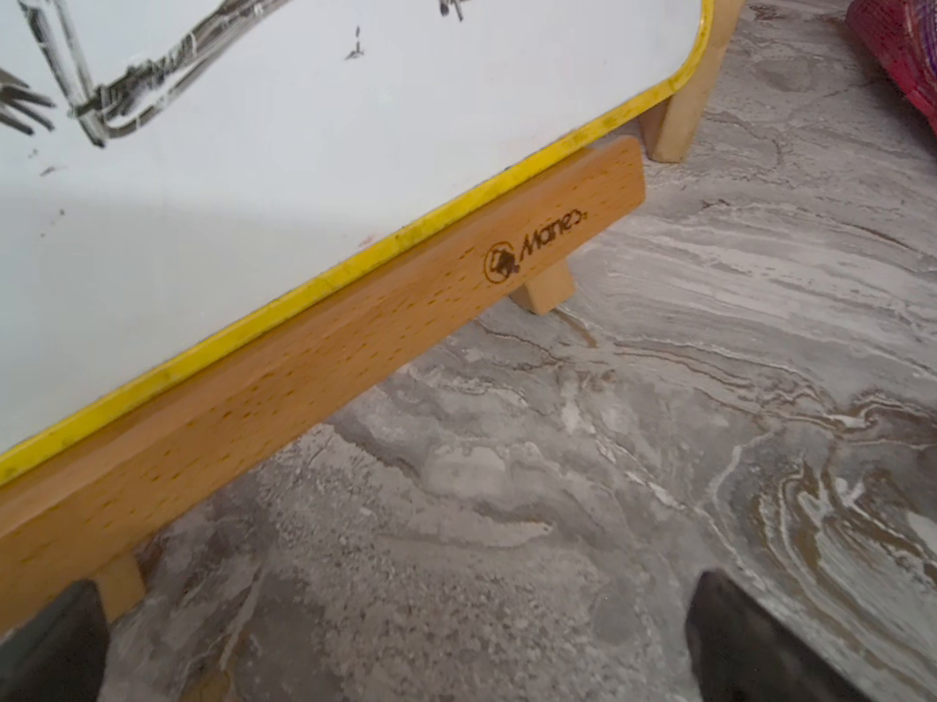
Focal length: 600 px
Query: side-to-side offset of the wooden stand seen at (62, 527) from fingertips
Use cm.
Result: left by 6.2 centimetres
